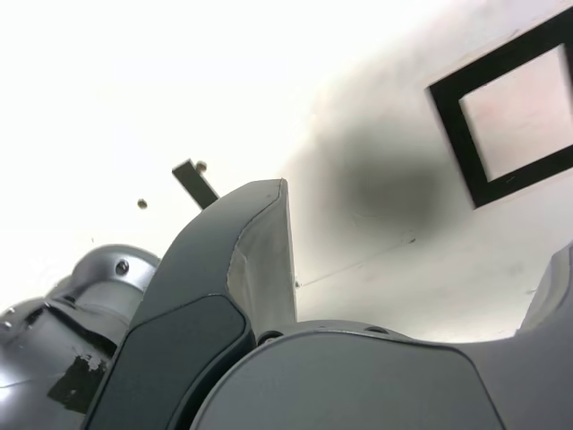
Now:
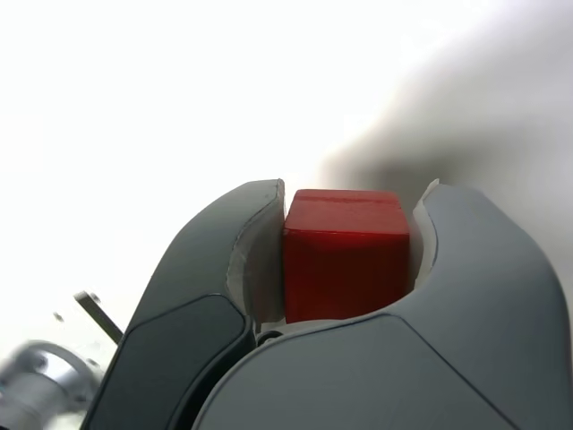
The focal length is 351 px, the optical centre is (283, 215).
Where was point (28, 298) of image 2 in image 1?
[99, 181]
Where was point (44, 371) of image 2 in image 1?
[123, 277]
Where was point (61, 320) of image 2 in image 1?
[145, 206]
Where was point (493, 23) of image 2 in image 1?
out of view
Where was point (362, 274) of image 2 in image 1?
out of view
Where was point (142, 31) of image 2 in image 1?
out of view
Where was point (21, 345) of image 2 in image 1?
[81, 253]
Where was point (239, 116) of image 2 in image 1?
out of view
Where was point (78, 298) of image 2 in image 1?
[175, 170]
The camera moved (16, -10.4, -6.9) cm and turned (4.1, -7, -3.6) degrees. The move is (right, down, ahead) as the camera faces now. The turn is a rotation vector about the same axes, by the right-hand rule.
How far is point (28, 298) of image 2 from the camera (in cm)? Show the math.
Match in image 1: (99, 181)
Lens distortion: small
With the camera's turn undone = (99, 181) rotated by (-4.1, 7, 3.6) degrees = (153, 198)
Parallax in x = 153 - 28 = 125 px
Pixels from centre = 153 - 283 = -130 px
Depth = (focal length * move right - pixels from centre * move ahead) / parallax = (351 * 16 - (-130) * (-6.9)) / 125 = (5616 - 897) / 125 = 4719 / 125 = 37.8 cm
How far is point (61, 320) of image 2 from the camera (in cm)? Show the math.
Match in image 1: (145, 206)
Lens distortion: small
With the camera's turn undone = (145, 206) rotated by (-4.1, 7, 3.6) degrees = (192, 224)
Parallax in x = 192 - 61 = 131 px
Pixels from centre = 192 - 283 = -91 px
Depth = (focal length * move right - pixels from centre * move ahead) / parallax = (351 * 16 - (-91) * (-6.9)) / 131 = (5616 - 627.9) / 131 = 4988.1 / 131 = 38.1 cm
